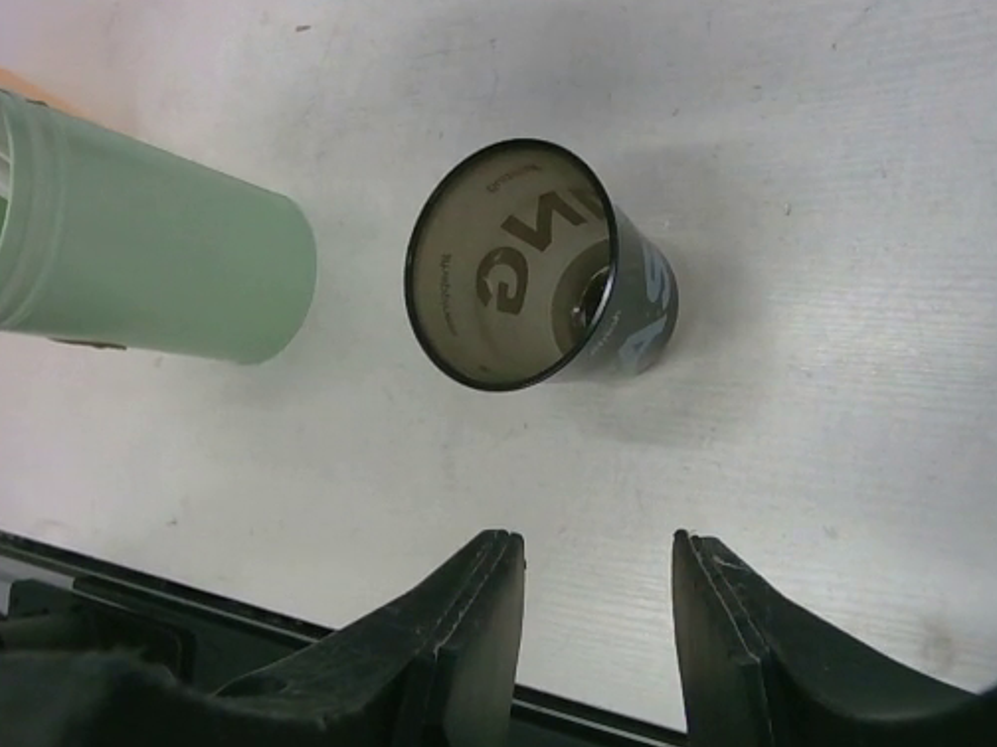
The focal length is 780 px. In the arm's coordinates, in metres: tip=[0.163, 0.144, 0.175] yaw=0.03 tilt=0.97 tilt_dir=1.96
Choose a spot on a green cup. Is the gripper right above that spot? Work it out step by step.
Green cup: pixel (135, 248)
Going straight down, the gripper lands at: (800, 468)
Gap right in the picture ≈ -0.280 m
Gap up in the picture ≈ 0.098 m
Picture right, in the arm's axes = (cos(yaw), sin(yaw)) = (cos(0.03), sin(0.03)) = (1.000, 0.030)
Picture up, in the arm's axes = (-sin(yaw), cos(yaw)) = (-0.030, 1.000)
Move = gap right * picture right + gap up * picture up = -0.280 * (1.000, 0.030) + 0.098 * (-0.030, 1.000) = (-0.283, 0.090) m
New position = tip + move = (0.163, 0.144) + (-0.283, 0.090) = (-0.120, 0.234) m
Length of the move = sqrt((-0.283)^2 + 0.090^2) = 0.297 m
Lined up (within 0.02 m)? 0.297 >= 0.02, so no
